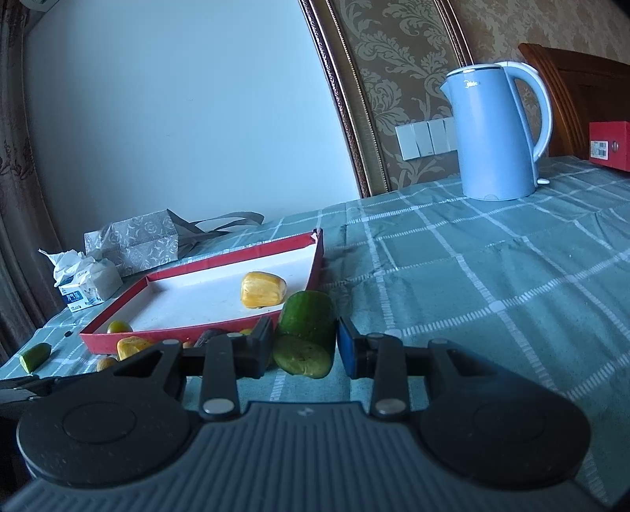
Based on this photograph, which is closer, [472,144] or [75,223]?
[472,144]

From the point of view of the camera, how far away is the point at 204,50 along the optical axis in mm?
689

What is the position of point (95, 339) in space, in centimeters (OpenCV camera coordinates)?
(-25.9, 11.0, 28.5)

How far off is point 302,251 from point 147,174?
722 mm

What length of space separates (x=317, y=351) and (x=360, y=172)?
63.8 centimetres

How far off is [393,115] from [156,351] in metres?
0.732

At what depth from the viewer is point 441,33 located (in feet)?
1.821

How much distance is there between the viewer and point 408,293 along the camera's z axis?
0.258 m

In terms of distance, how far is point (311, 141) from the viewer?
764mm

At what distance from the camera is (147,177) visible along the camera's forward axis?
848 mm

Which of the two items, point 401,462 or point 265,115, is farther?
point 265,115

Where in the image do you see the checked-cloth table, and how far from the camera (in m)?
[492, 276], 0.233 m

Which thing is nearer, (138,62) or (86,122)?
(138,62)

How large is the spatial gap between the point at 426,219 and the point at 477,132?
0.591 feet

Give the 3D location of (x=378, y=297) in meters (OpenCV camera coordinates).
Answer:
(0.070, 0.044, 0.268)

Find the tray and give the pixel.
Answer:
(197, 333)

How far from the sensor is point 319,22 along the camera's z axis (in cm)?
57.3

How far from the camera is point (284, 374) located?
0.679 feet

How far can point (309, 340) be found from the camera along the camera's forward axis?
121 mm
